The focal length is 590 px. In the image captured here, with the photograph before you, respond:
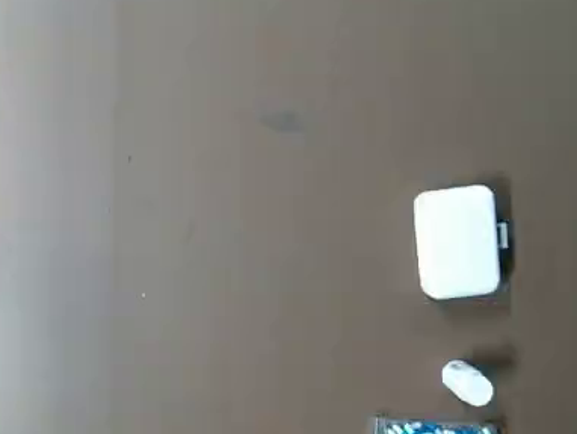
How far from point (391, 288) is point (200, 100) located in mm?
276

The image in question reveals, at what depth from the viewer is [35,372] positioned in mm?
583

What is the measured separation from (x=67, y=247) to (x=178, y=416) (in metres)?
0.214

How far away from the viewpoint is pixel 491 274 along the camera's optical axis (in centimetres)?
59.6

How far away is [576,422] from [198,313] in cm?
42.7

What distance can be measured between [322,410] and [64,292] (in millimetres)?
300

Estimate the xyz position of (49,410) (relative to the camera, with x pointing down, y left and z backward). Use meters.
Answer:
(0.205, 0.254, -0.585)

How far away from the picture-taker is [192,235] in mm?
597

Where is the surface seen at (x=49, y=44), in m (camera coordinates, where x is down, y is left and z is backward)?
(-0.172, 0.239, -0.578)

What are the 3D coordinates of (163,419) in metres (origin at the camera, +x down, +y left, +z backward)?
(0.216, 0.133, -0.598)

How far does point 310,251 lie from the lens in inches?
24.06

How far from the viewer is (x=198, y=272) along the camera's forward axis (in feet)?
1.965

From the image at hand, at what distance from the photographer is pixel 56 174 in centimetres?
58.2

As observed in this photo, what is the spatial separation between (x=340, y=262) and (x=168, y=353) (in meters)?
0.204

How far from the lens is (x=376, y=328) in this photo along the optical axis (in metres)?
0.621

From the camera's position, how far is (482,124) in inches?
24.70

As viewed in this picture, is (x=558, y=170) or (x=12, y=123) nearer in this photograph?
(x=12, y=123)

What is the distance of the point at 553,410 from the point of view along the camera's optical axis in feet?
2.111

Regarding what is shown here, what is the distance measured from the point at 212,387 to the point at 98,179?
24.7 cm

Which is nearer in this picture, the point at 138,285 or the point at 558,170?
the point at 138,285
